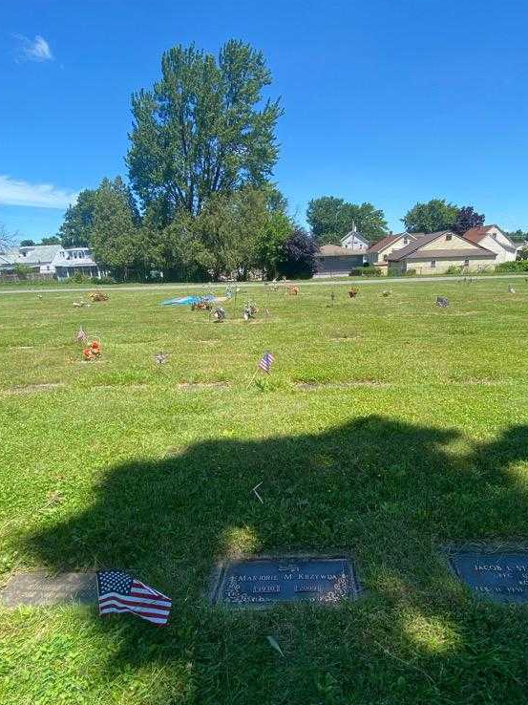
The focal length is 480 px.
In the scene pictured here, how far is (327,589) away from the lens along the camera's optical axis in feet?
7.85

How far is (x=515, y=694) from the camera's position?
5.64 ft

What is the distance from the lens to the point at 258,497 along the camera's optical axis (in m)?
3.35

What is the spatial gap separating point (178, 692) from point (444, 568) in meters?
1.47

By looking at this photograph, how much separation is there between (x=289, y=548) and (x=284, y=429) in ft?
6.50

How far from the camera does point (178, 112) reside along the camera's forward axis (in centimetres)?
4495

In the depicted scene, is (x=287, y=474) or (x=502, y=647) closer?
(x=502, y=647)

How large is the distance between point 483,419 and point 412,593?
2827 millimetres

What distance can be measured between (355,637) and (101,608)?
46.5 inches

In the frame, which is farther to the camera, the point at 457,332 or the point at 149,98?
the point at 149,98

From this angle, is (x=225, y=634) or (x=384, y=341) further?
(x=384, y=341)

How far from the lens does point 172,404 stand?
18.6ft

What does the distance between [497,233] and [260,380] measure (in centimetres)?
7087

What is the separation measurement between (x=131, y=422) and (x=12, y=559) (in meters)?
2.31

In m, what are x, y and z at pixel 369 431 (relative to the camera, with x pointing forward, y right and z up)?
(4.50, 1.02, -0.76)

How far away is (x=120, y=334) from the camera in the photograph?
38.7 ft

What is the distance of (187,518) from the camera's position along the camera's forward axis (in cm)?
314

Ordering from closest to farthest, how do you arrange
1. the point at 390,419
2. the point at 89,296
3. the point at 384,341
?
the point at 390,419 < the point at 384,341 < the point at 89,296

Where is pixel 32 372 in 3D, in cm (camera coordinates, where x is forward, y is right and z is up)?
(779, -361, -33)

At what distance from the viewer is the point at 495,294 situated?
20.8 metres

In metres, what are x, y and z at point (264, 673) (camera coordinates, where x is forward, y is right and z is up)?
(1.90, 0.01, -1.32)

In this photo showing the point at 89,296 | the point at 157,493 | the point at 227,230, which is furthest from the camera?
the point at 227,230

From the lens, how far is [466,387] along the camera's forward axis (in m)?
5.84
